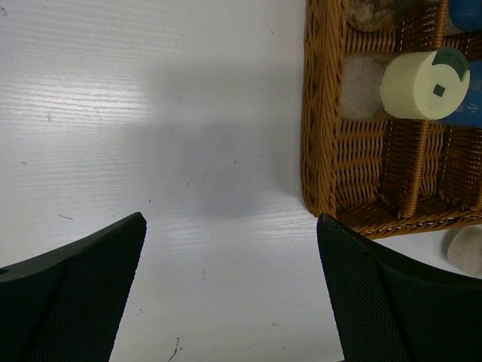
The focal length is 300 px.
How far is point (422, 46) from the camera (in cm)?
26.7
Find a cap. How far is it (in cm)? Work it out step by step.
Location: (424, 86)
Endpoints: (420, 52), (430, 118)
Size in the image = √((430 - 420)² + (118 - 52)²) = 67 px
Actual size ≈ 4.5 cm
Depth = focal length × actual size / size in the image = 300 × 4.5 / 67 = 20.1 cm
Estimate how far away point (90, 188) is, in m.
0.269
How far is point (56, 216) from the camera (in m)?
0.267
